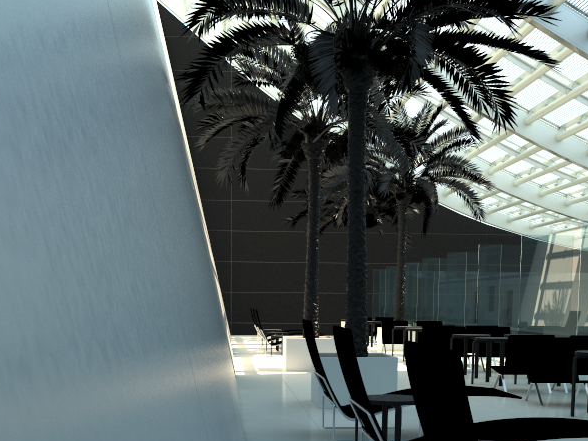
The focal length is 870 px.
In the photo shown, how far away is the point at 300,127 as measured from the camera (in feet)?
57.7

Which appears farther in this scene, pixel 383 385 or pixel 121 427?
pixel 383 385

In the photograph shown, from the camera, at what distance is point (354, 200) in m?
11.6

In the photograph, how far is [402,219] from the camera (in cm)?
2500

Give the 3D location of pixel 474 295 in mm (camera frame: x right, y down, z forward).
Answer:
(4458, 1836, 21658)

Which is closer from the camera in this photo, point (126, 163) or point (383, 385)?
point (126, 163)

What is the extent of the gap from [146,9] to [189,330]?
17.6 feet

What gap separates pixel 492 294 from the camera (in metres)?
19.7

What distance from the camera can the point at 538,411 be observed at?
10624 mm

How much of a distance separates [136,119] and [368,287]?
3450 centimetres

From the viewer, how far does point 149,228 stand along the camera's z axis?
65.7 inches

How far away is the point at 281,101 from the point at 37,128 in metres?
12.8

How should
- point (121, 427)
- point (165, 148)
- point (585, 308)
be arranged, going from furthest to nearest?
point (585, 308) > point (165, 148) > point (121, 427)

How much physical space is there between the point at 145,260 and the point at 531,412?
32.5ft

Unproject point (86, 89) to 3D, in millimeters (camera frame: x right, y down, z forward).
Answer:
(-254, -156, 1124)

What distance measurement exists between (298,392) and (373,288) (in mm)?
21320

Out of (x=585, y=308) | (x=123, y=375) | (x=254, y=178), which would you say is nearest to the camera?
(x=123, y=375)

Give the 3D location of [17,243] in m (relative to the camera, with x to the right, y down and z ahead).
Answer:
(-0.16, 0.01, 0.51)

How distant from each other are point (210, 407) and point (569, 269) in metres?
14.3

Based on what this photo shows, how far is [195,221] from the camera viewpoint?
795cm

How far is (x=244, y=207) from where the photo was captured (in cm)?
3622

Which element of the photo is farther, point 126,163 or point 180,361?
point 180,361

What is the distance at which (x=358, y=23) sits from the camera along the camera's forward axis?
11821 mm
